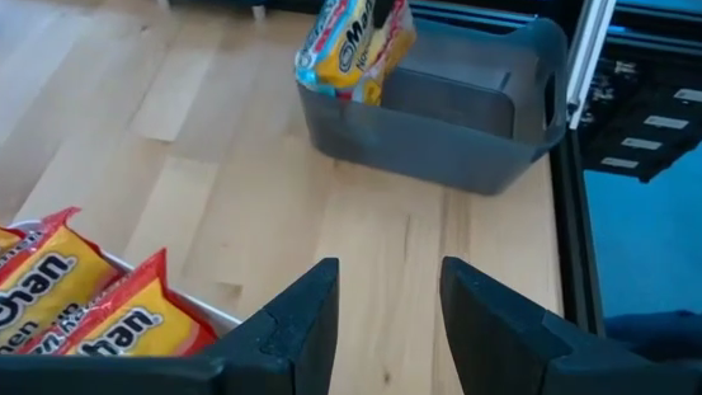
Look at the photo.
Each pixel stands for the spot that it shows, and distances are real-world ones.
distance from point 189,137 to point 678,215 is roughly 1.484 m
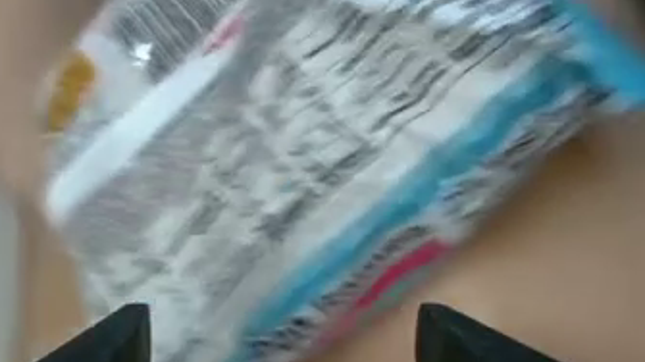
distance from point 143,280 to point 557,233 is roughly 0.093 m
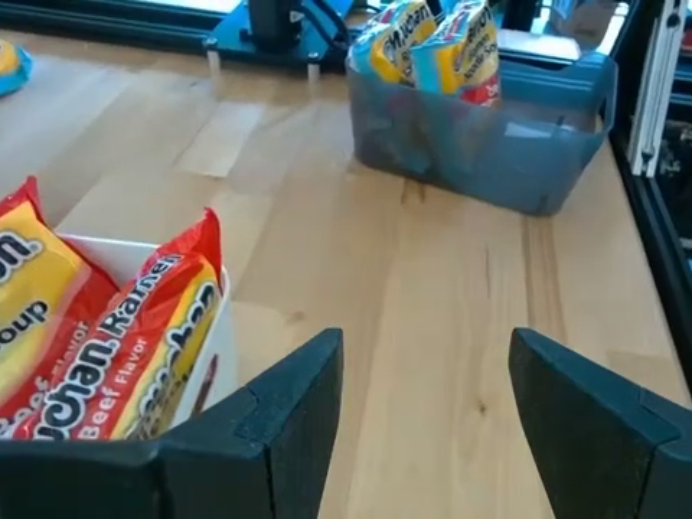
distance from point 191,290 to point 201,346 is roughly 0.024 m
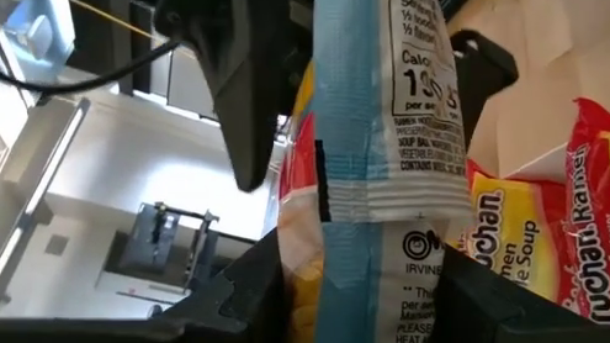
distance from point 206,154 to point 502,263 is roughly 4.197 m
